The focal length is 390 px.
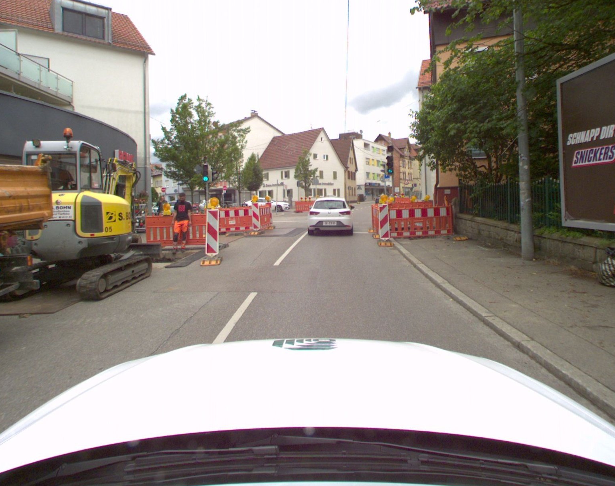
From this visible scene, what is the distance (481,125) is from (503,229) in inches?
103

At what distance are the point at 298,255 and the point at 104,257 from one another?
14.4 feet

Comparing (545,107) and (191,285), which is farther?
(545,107)

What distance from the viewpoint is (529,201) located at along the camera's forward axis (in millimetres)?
8143

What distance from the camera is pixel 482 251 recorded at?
9.71 m

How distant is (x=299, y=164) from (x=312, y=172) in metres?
1.95

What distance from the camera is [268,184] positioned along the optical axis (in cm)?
5475

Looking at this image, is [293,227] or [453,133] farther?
[293,227]

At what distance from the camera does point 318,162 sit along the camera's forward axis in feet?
173

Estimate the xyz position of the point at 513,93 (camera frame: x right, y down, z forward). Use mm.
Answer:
(4675, -3363, 8582)

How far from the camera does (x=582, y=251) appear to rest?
702 cm

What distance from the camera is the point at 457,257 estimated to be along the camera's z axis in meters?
9.06

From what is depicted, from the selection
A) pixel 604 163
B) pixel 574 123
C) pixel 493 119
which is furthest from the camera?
pixel 493 119

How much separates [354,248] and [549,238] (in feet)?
16.7

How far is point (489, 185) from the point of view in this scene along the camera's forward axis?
10467 millimetres

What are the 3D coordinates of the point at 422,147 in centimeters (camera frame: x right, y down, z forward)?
(382, -318, 1269)

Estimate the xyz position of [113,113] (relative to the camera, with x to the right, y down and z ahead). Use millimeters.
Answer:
(-11210, -7350, 21206)

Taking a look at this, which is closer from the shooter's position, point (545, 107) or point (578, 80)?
point (578, 80)

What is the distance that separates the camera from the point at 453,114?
842 cm

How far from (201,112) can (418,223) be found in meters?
15.1

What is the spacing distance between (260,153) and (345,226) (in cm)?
4697

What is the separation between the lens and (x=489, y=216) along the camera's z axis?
35.2ft

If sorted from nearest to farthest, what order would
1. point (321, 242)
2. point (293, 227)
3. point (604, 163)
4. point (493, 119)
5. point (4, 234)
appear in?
1. point (4, 234)
2. point (604, 163)
3. point (493, 119)
4. point (321, 242)
5. point (293, 227)
